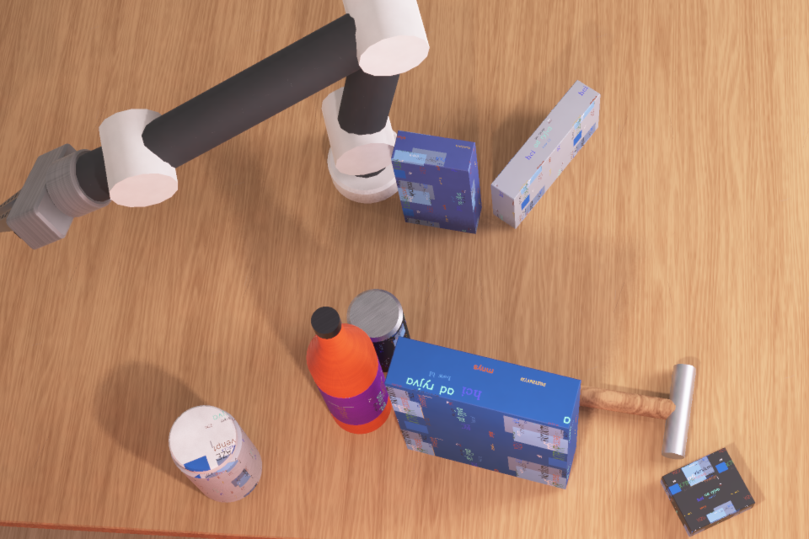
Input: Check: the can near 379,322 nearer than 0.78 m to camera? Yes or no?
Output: No.
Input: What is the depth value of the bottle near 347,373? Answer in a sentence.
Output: I'd say 1.53 m.
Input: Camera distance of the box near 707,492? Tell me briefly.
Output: Depth: 1.62 m.
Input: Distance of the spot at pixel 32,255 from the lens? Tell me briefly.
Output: 1.85 m, roughly.
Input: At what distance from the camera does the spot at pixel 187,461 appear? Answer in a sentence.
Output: That's 1.57 m.
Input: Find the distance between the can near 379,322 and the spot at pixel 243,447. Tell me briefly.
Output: Just about 0.21 m.
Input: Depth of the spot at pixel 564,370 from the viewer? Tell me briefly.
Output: Depth: 1.72 m.
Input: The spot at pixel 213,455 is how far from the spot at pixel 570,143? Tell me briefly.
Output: ~0.60 m
